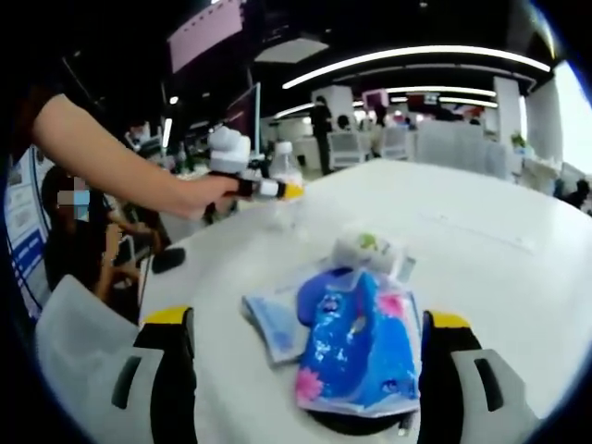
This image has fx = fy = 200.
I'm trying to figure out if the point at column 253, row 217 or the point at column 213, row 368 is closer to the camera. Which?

The point at column 213, row 368

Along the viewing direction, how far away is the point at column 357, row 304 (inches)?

7.0 inches

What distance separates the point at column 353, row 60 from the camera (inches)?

112.9 inches

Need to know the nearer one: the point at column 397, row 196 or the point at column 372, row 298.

The point at column 372, row 298

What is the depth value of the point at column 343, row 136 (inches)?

92.0 inches

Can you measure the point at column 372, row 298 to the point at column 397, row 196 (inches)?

16.4 inches

